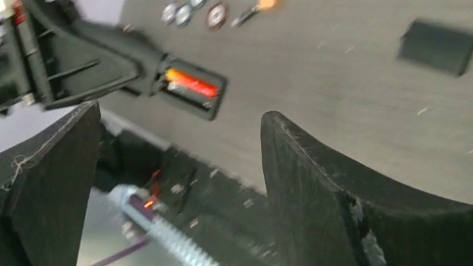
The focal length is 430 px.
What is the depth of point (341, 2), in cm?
44.6
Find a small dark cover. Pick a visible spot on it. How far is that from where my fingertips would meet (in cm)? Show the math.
Where the fingertips would meet: pixel (178, 119), depth ≈ 14.9 cm
Small dark cover: pixel (437, 45), depth ≈ 35.7 cm
Forward = object depth - fingertip depth = 35.7 - 14.9 = 20.8 cm
Right of the fingertips ≈ 21.5 cm
Down from the fingertips ≈ -3.8 cm
Distance = sqrt(forward^2 + right^2 + down^2) = sqrt(20.8^2 + 21.5^2 + (-3.8)^2) = 30.2 cm
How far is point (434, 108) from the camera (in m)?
0.35
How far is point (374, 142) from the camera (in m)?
0.39
